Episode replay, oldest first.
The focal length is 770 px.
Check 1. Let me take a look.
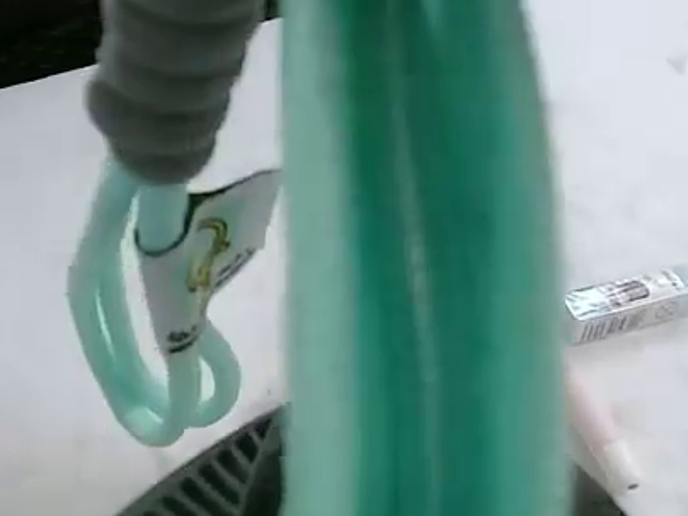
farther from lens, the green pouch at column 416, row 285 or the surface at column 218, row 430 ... The surface at column 218, row 430
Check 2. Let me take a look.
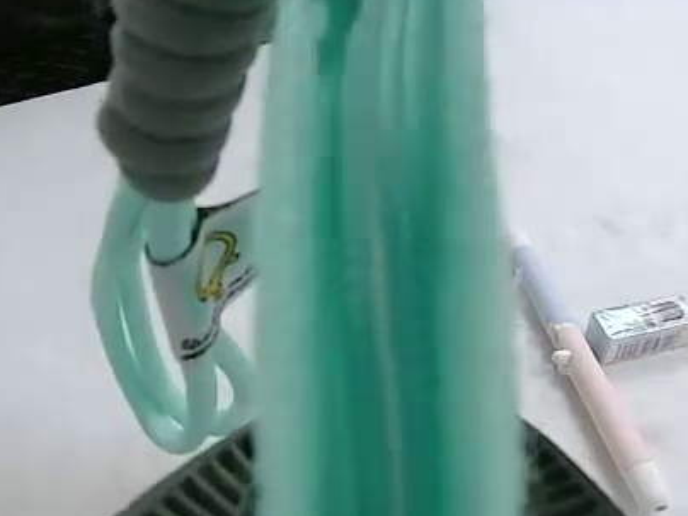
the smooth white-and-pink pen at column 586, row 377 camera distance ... 12in
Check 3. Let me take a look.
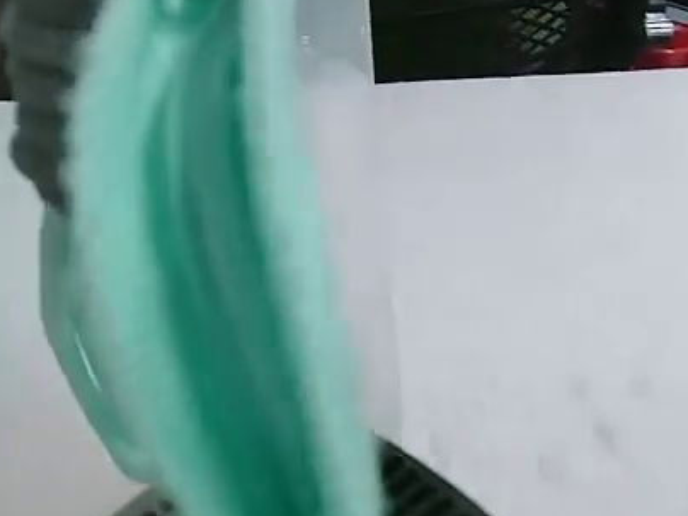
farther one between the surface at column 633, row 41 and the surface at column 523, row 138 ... The surface at column 633, row 41
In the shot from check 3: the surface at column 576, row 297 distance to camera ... 14in
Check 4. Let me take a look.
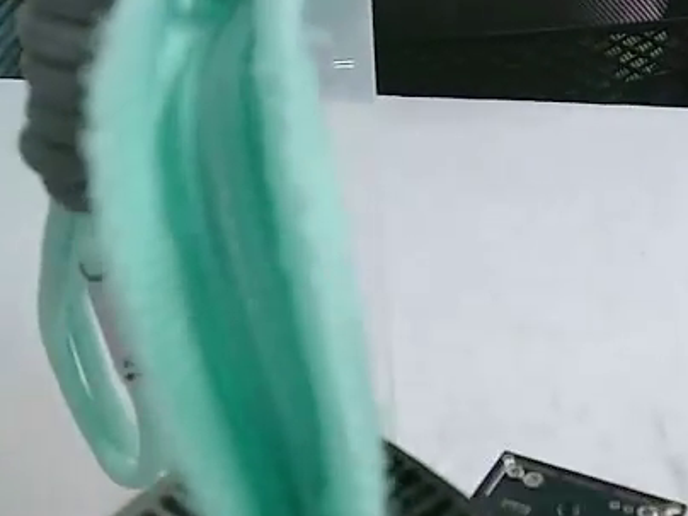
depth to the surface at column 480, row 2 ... 29in
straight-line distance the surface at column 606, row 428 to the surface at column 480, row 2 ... 21in
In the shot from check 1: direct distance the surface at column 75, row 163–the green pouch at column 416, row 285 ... 14in
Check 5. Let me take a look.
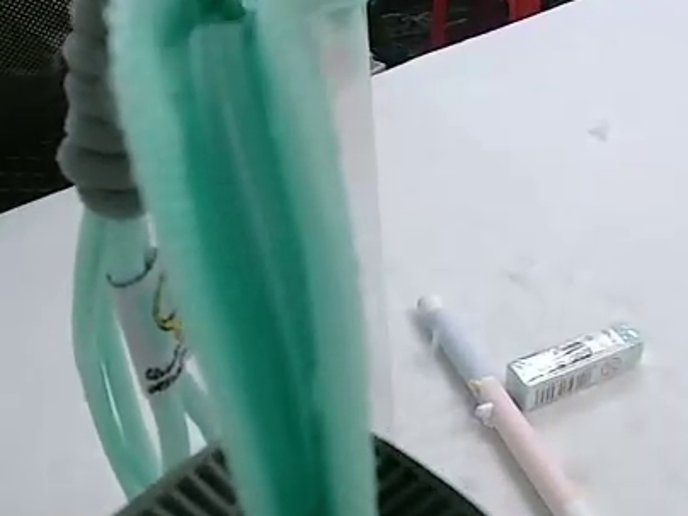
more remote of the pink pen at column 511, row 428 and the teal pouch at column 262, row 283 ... The pink pen
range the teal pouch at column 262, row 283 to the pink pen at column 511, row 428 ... 9in
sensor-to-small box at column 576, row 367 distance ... 13in
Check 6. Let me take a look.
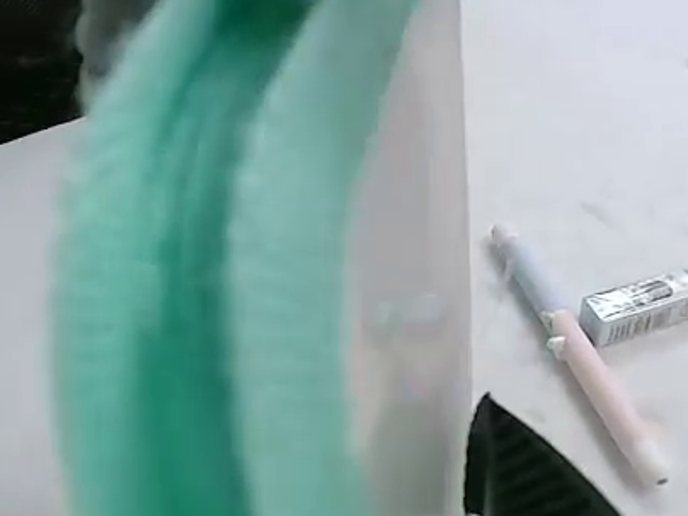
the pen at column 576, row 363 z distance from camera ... 12in
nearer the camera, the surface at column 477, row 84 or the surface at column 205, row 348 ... The surface at column 205, row 348
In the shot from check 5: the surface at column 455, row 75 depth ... 23in
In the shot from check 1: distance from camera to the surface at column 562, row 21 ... 19in
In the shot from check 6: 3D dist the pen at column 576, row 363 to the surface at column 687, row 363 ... 2in
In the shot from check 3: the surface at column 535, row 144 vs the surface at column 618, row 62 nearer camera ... The surface at column 535, row 144
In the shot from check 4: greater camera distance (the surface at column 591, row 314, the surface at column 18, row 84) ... The surface at column 18, row 84
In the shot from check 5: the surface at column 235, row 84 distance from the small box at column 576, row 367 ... 11in
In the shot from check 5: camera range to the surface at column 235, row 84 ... 3in
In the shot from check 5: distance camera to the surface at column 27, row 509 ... 12in
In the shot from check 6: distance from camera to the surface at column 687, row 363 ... 12in
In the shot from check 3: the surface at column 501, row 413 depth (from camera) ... 12in
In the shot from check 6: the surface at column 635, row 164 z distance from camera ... 16in
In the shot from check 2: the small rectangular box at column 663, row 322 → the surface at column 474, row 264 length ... 9in
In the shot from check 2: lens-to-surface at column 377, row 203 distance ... 4in
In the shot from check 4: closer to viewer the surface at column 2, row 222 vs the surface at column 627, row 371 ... The surface at column 627, row 371
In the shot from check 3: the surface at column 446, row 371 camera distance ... 12in
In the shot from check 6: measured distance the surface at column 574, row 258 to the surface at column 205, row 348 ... 11in
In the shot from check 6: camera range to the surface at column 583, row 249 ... 14in
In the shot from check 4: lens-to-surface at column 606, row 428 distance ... 12in
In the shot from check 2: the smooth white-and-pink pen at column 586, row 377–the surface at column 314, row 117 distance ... 9in
